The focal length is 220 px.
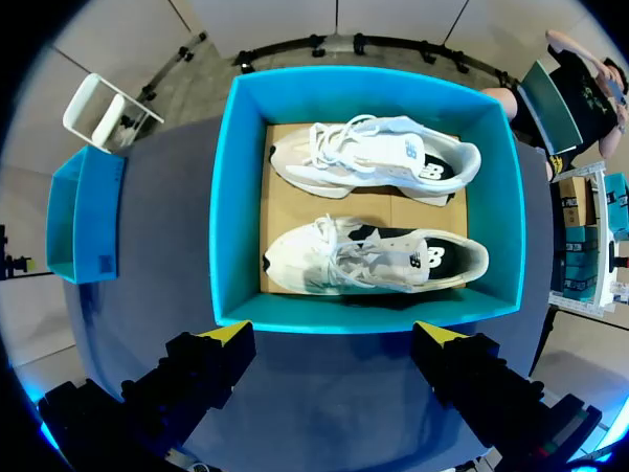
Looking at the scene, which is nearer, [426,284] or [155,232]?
[426,284]

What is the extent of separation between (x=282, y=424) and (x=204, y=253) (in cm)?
38.5

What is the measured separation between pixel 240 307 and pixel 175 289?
213 mm

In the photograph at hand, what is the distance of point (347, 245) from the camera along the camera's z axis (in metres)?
0.242

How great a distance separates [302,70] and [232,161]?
0.139m

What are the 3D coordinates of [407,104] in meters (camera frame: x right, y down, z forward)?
(0.130, -0.194, 0.258)

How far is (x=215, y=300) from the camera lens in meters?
0.208

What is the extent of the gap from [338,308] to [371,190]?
0.185 meters

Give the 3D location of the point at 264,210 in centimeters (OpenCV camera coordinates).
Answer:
(-8.0, -4.0, 34.3)

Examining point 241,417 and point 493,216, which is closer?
point 493,216

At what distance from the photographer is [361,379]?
1.077 ft

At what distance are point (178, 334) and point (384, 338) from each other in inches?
15.94

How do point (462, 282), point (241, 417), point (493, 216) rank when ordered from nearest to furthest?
point (462, 282) → point (493, 216) → point (241, 417)

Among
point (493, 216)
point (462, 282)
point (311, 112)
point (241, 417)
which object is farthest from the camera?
point (241, 417)

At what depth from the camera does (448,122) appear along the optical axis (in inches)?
11.20

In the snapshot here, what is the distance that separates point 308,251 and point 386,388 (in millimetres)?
308

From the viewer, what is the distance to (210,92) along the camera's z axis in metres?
1.227

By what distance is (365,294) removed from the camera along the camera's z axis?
31.6 cm

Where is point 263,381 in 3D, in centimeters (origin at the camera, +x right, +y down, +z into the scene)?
(-10.3, 27.2, 34.3)

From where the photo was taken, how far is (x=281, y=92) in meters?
0.254

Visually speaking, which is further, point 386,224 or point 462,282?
point 386,224

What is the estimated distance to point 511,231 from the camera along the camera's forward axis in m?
0.204

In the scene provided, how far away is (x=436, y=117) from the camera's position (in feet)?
0.910
